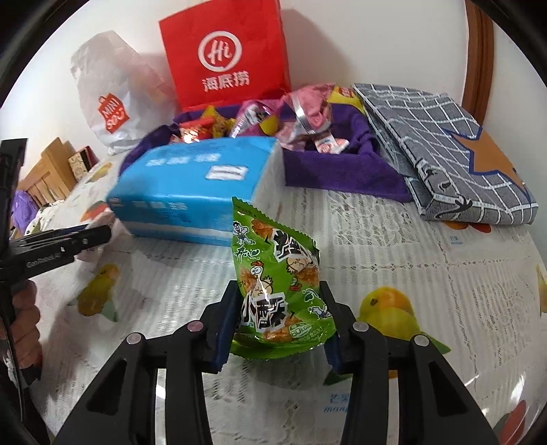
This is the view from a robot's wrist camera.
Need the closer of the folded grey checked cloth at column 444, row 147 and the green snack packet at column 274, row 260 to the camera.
The green snack packet is the nearer one.

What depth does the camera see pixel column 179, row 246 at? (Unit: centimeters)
17.2 centimeters or so.

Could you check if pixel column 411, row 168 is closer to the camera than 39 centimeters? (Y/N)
Y

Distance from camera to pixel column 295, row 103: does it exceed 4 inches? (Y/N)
Y

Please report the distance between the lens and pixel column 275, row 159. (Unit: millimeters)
It's about 158 millimeters away.

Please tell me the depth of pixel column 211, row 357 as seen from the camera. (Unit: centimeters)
Somewhere near 6.5 centimeters.

